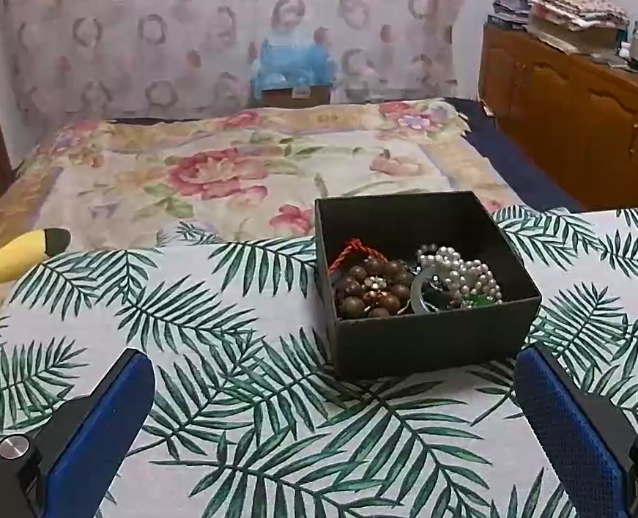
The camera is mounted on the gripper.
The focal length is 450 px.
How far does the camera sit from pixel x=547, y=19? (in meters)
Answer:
Roughly 1.504 meters.
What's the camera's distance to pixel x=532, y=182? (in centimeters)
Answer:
The depth is 107.3 centimeters.
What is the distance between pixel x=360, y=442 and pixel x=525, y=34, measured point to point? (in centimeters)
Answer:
Close to 204.6 centimeters.
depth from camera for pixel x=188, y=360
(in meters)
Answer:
Pixel x=188, y=360 sits about 0.290 meters away.
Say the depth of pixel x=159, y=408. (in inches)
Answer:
It's about 10.2 inches away.
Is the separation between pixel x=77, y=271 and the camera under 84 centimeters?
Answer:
yes
